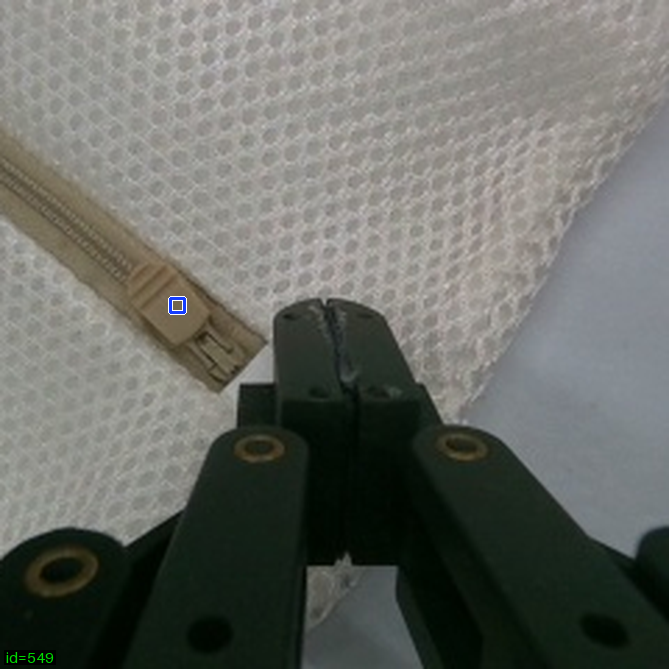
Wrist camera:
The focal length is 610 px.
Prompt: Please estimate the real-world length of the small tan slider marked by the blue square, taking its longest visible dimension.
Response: 1.5 cm

